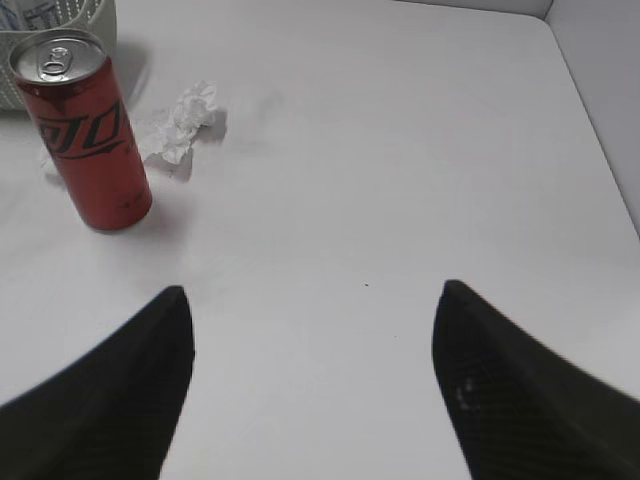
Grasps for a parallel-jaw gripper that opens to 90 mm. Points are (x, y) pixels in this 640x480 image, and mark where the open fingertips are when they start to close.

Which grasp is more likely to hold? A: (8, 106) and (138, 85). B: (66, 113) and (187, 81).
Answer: A

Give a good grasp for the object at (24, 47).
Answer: [[8, 111], [136, 80]]

